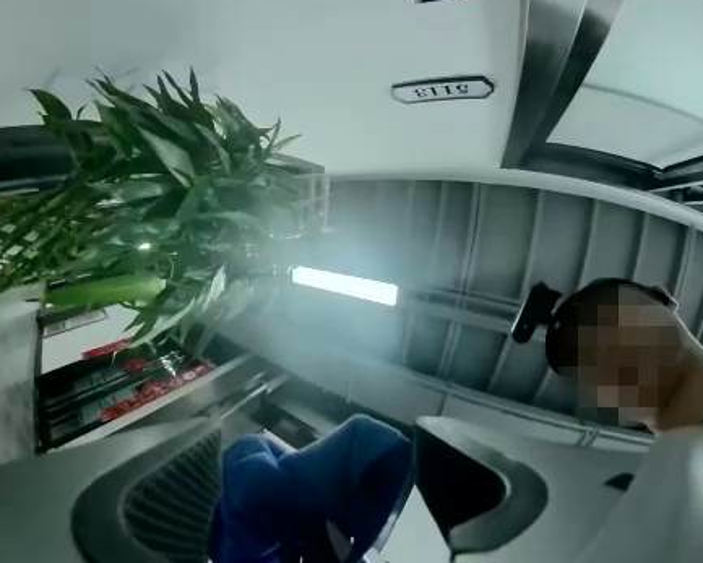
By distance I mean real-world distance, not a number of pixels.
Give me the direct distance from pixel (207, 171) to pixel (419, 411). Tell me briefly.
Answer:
About 2.45 metres apart.
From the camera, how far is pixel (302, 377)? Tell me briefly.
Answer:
2.84 metres from the camera.
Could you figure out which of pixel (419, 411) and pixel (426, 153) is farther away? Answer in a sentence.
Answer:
Pixel (419, 411) sits farther back.
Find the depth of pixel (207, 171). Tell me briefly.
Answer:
Maybe 0.39 metres.
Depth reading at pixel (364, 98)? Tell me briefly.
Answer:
Close to 0.63 metres.
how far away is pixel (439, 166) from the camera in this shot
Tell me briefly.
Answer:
Roughly 1.46 metres from the viewpoint.
